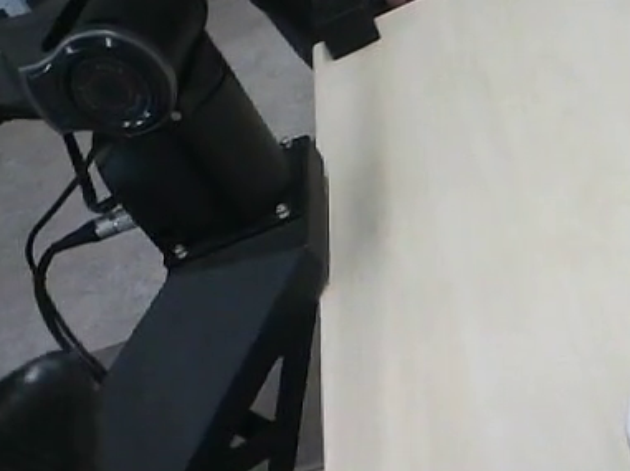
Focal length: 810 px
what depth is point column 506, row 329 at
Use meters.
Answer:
In camera coordinates, point column 506, row 329 has a depth of 0.415 meters.
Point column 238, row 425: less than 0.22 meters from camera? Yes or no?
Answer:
no
